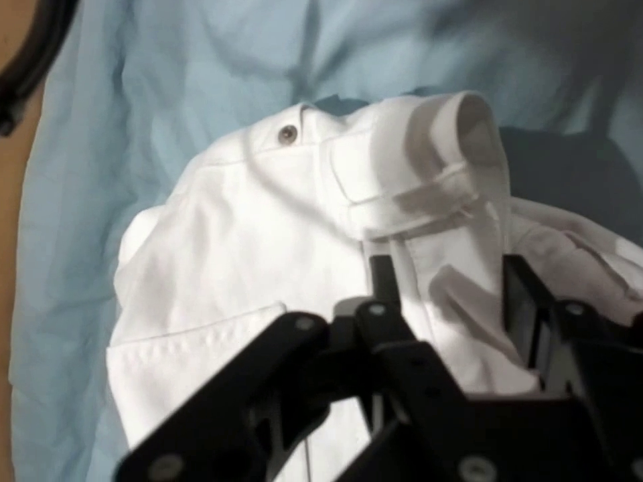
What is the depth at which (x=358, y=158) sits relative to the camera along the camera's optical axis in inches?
7.52

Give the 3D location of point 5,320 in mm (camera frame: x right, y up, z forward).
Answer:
(-278, -71, 459)

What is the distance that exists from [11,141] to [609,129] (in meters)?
0.388

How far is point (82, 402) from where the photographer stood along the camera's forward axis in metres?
0.477

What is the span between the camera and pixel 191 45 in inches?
12.22

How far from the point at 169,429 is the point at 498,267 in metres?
0.121

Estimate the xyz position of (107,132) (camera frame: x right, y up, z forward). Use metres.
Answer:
(-0.145, 0.074, 0.349)

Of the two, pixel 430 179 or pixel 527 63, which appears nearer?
pixel 430 179

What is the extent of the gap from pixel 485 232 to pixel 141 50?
0.264 m

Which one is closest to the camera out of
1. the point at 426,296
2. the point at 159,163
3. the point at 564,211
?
the point at 426,296

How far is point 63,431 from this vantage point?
1.620ft

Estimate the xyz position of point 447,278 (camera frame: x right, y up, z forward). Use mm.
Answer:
(44, -13, 168)

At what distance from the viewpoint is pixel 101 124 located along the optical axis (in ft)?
1.137

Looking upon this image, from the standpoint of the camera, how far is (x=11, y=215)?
1.331ft

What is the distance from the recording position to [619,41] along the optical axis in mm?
185

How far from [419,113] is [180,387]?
0.147 meters

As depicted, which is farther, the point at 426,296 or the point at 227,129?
the point at 227,129

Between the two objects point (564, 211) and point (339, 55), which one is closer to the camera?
point (564, 211)

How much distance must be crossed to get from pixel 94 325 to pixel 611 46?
1.379 feet

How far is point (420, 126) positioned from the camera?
178mm

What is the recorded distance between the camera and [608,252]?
0.180 metres

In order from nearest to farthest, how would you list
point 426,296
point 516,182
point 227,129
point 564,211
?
point 426,296 < point 564,211 < point 516,182 < point 227,129

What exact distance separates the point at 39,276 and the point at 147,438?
1.207ft
